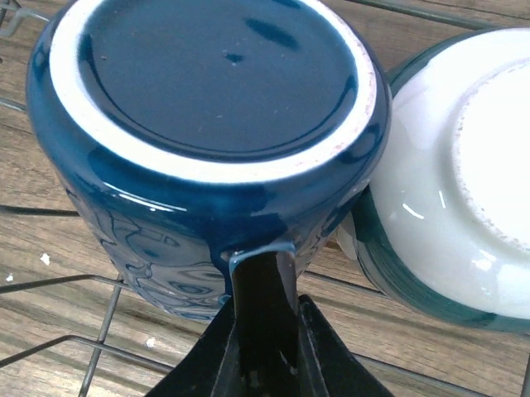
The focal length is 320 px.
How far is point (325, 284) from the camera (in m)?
0.170
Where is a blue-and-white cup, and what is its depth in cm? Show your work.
Location: (207, 198)
Edges: (50, 160), (377, 160)
Span in the image = 377 - 50 = 327 px
Physical span: about 6.7 cm
Distance from the camera = focal length * physical span / span in the image = 320 * 6.7 / 327 = 6.6 cm
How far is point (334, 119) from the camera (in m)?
0.070
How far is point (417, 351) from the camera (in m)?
0.165
